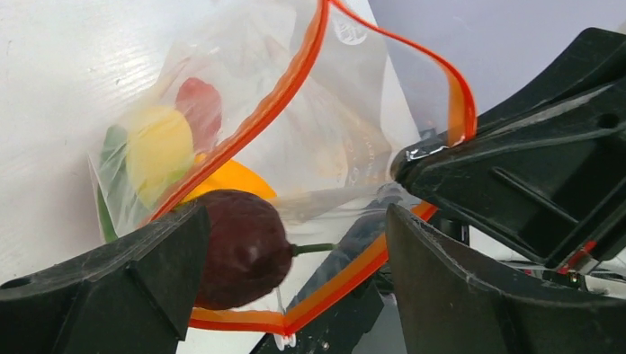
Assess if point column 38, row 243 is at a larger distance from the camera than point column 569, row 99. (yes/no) Yes.
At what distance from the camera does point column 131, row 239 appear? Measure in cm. 10.2
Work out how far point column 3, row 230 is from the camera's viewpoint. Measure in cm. 27.5
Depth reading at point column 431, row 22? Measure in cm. 66.9
